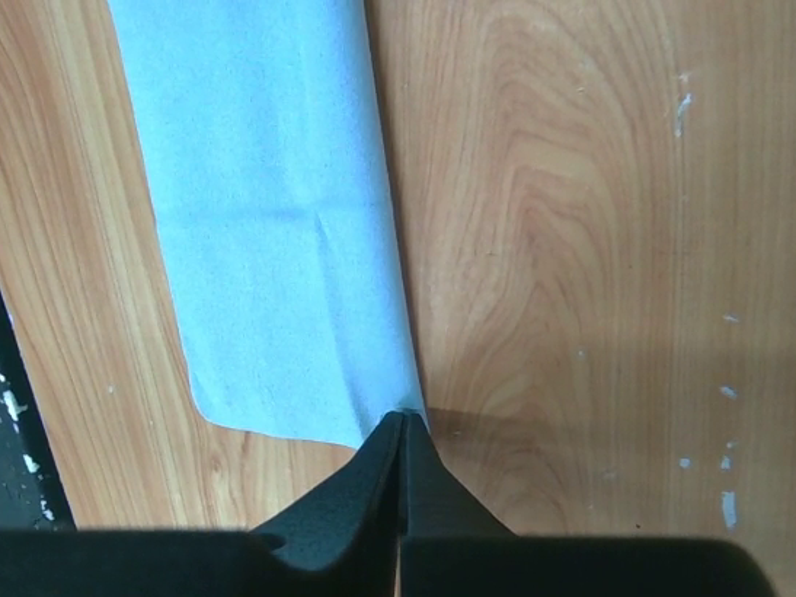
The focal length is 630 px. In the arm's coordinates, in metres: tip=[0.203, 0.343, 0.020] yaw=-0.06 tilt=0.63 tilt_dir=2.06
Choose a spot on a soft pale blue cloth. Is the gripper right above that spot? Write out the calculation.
Soft pale blue cloth: pixel (246, 69)
Where the gripper would land: (409, 421)
Error right in the picture: about -0.037 m
Error up in the picture: about 0.080 m
Picture right, in the arm's axes = (cos(yaw), sin(yaw)) = (cos(-0.06), sin(-0.06)) = (0.998, -0.060)
Picture up, in the arm's axes = (-sin(yaw), cos(yaw)) = (0.060, 0.998)
Move = error right * picture right + error up * picture up = -0.037 * (0.998, -0.060) + 0.080 * (0.060, 0.998) = (-0.032, 0.082) m
New position = tip + move = (0.203, 0.343) + (-0.032, 0.082) = (0.171, 0.425) m
Length of the move = sqrt((-0.032)^2 + 0.082^2) = 0.088 m
Lined up (within 0.02 m)? 0.088 >= 0.02, so no
